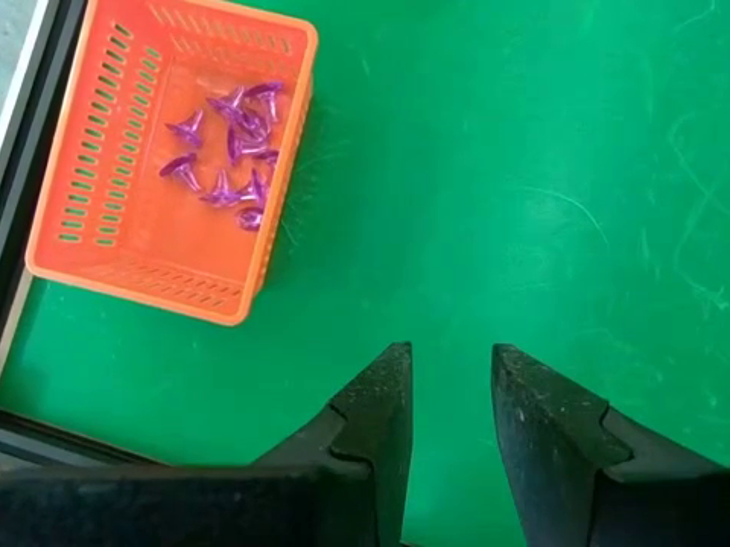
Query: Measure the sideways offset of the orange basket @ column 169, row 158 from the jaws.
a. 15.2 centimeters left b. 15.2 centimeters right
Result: a
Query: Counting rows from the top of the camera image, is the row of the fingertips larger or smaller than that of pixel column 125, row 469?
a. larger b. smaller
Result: b
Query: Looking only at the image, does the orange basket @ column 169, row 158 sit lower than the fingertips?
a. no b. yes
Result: a
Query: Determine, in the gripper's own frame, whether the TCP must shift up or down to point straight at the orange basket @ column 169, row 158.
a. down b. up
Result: b
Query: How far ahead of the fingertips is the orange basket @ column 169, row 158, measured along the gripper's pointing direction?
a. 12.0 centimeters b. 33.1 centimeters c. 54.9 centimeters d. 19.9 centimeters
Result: d
